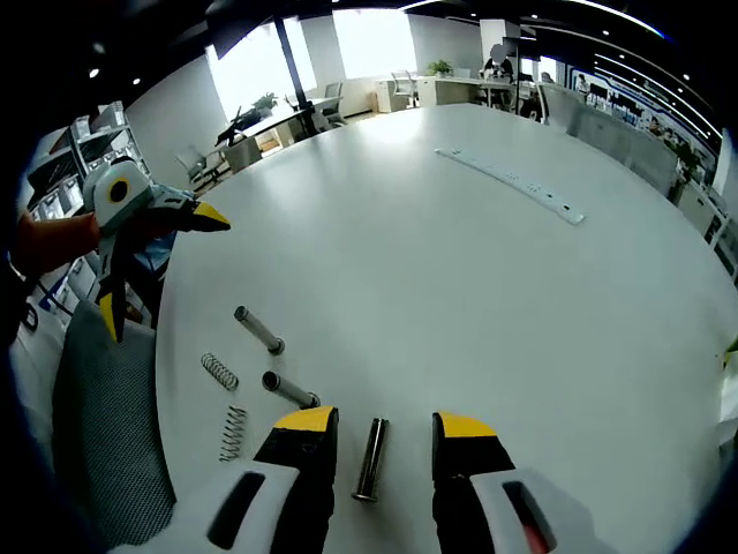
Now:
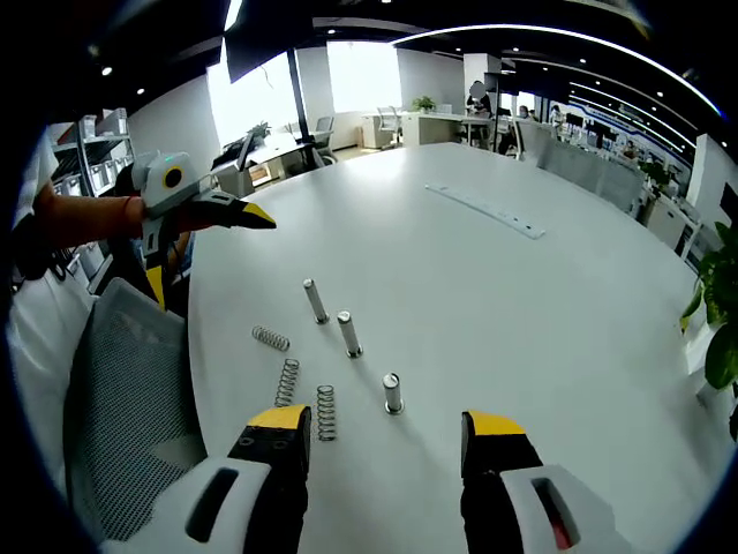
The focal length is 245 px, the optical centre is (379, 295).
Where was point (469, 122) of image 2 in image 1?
[489, 87]
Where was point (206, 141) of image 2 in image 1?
[213, 118]
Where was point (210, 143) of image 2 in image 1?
[217, 120]
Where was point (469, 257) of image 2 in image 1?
[488, 252]
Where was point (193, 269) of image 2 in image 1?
[168, 272]
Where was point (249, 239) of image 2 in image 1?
hidden
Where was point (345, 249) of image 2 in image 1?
[322, 239]
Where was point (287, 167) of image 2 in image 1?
[296, 136]
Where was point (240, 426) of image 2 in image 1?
[196, 467]
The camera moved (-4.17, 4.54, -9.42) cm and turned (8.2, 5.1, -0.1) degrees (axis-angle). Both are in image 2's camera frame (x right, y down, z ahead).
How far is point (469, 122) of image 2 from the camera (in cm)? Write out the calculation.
Match in image 1: (489, 87)
Lens distortion: too large to triangulate
Depth by eye ≈ 296.9 cm
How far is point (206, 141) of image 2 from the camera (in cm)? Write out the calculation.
Match in image 1: (213, 118)
Lens distortion: too large to triangulate
Depth by eye ≈ 257.6 cm
